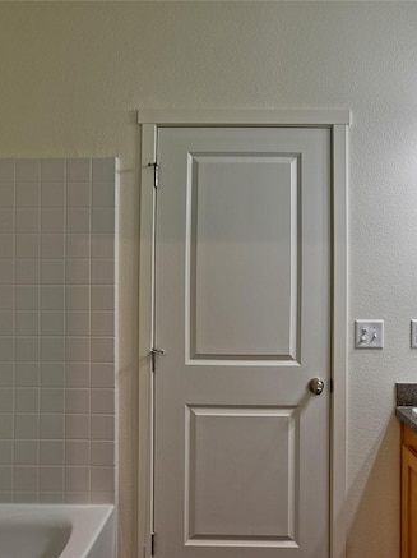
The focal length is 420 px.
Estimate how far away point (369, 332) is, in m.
1.690
